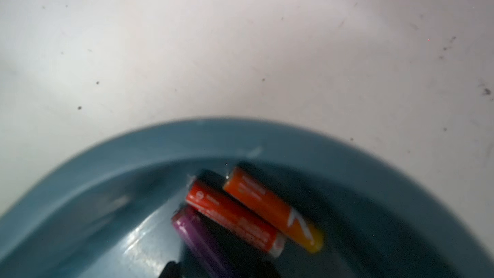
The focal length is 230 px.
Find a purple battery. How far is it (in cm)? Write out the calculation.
Pixel: (193, 232)
Edges: (201, 265), (222, 250)
Apparent span = sqrt((222 - 201)^2 + (265 - 250)^2) = 26 px
True span: about 1.0 cm
Depth = focal length * true span / apparent span = 230 * 1.0 / 26 = 8.8 cm
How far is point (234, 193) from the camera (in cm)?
9.4
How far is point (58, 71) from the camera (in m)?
0.098
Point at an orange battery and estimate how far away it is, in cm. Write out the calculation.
Pixel: (243, 186)
Edges: (228, 176), (323, 245)
Apparent span = sqrt((323 - 228)^2 + (245 - 176)^2) = 117 px
True span: about 4.7 cm
Depth = focal length * true span / apparent span = 230 * 4.7 / 117 = 9.2 cm
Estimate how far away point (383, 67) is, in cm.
9.2
